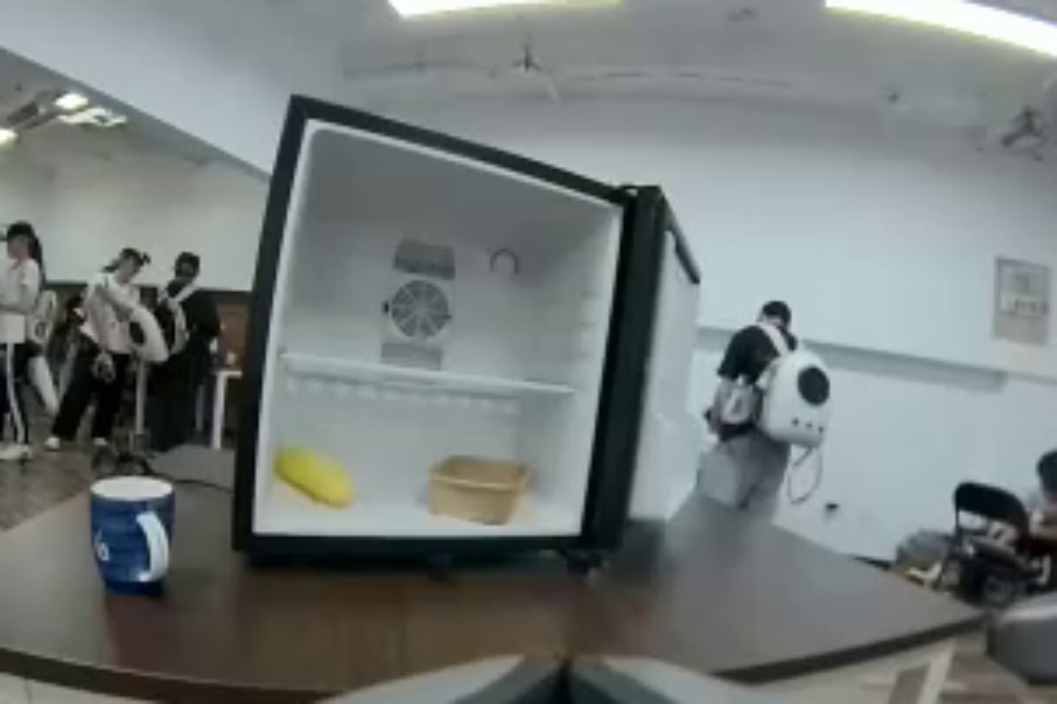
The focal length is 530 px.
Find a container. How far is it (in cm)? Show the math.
Position in the image: (474, 492)
Edge pixels: (427, 486), (521, 494)
Apparent size = √((521 − 427)² + (494 − 486)²) = 94 px
Physical size ≈ 11.3 cm
Depth = focal length × physical size ÷ apparent size = 530 × 11.3 ÷ 94 = 63.7 cm
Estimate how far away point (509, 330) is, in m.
0.829
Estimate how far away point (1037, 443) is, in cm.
301.7
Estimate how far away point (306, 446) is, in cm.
70.2
